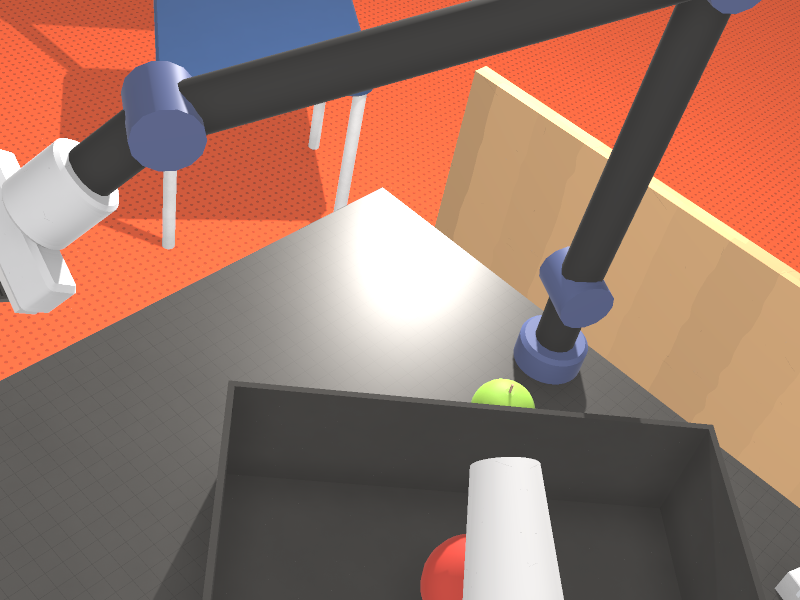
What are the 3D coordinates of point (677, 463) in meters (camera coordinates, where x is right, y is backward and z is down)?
(0.238, -0.891, 0.140)

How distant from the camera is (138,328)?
3.236ft

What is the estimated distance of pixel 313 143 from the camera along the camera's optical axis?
2.67 m

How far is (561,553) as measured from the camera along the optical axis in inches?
34.92

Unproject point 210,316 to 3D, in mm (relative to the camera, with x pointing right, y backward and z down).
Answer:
(-185, -1013, 16)

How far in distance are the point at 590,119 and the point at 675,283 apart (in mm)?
1953

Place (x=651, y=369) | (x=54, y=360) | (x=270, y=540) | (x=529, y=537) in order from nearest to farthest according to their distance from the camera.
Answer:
(x=529, y=537) < (x=270, y=540) < (x=54, y=360) < (x=651, y=369)

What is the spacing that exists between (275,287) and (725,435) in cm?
54.4

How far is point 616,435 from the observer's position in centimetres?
86.1

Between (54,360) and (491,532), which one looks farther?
(54,360)

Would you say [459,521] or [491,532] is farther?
[459,521]

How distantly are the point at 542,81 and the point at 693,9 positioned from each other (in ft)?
7.90

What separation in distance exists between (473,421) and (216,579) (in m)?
0.24

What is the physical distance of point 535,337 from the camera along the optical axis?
1021mm

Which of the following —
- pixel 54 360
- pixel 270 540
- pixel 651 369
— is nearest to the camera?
pixel 270 540

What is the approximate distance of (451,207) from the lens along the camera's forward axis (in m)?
1.35

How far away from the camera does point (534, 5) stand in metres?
0.72

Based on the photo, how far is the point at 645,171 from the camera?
2.816 ft

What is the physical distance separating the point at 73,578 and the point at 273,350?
28.9cm

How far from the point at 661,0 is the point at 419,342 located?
42.8cm

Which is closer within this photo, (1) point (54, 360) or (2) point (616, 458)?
(2) point (616, 458)

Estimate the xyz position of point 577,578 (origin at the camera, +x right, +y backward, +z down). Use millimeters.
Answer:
(149, -872, 234)

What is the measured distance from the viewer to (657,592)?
0.88m
